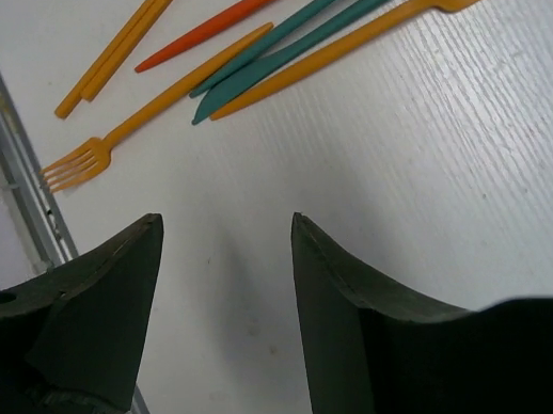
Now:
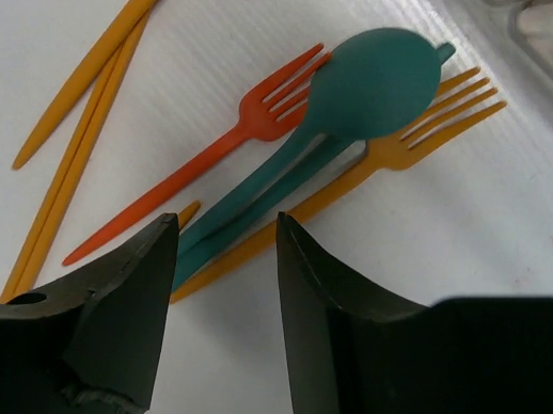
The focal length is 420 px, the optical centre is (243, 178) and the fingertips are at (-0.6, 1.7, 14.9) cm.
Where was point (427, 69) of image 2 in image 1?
out of view
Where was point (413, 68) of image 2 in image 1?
out of view
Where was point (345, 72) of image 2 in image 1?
out of view
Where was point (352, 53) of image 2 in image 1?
out of view
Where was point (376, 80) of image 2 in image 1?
out of view
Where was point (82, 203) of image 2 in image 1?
[172, 14]
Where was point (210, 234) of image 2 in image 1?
[271, 52]
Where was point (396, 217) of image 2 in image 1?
[437, 57]
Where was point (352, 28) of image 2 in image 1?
out of view
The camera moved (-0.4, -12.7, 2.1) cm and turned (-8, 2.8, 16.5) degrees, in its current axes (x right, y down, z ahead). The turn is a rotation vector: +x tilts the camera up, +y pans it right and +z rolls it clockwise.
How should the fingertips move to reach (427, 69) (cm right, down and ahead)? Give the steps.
Same point in image 1: out of view, so can't triangulate
Estimated depth ≈ 13.3 cm
Right of the camera = (x - centre x) * depth / focal length = (427 - 243) * 13.3 / 420 = 5.8 cm
Down from the camera = (y - centre y) * depth / focal length = (69 - 178) * 13.3 / 420 = -3.5 cm
Offset = (right, down, depth) - fingertips = (5.8, -3.5, 13.3) - (-0.6, 1.7, 14.9) = (6.4, -5.2, -1.6) cm
Would the fingertips close on that exact spot? no
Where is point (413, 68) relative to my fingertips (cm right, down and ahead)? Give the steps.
Same point in image 1: out of view, so can't triangulate
Estimated depth ≈ 13.3 cm
Right of the camera = (x - centre x) * depth / focal length = (413 - 243) * 13.3 / 420 = 5.4 cm
Down from the camera = (y - centre y) * depth / focal length = (68 - 178) * 13.3 / 420 = -3.5 cm
Offset = (right, down, depth) - fingertips = (5.4, -3.5, 13.3) - (-0.6, 1.7, 14.9) = (6.0, -5.2, -1.6) cm
Would the fingertips close on that exact spot? no
